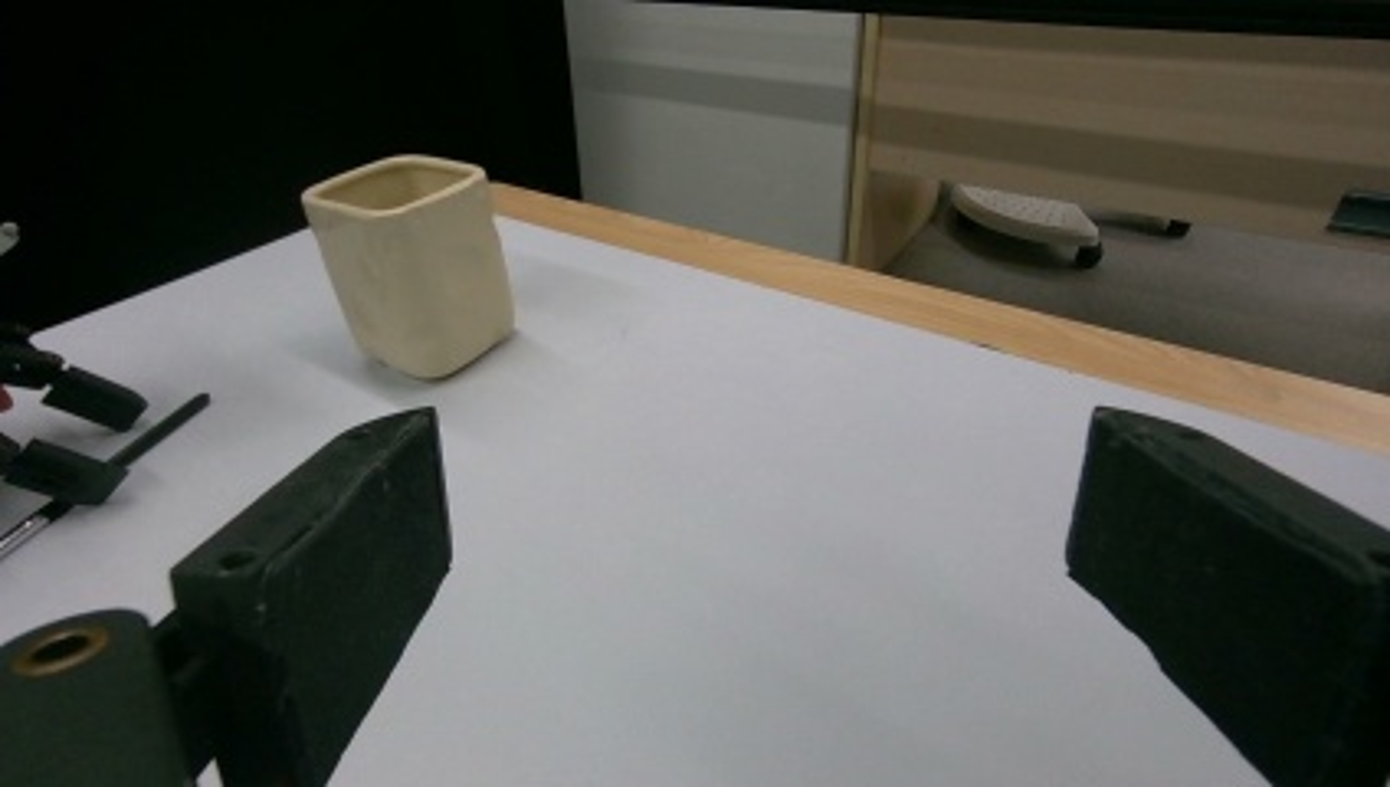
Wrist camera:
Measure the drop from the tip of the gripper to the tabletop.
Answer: about 6.4 inches
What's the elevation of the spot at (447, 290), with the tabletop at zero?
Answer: about 2.3 inches
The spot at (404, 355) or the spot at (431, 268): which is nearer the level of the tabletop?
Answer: the spot at (404, 355)
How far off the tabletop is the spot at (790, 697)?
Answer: about 0.0 inches
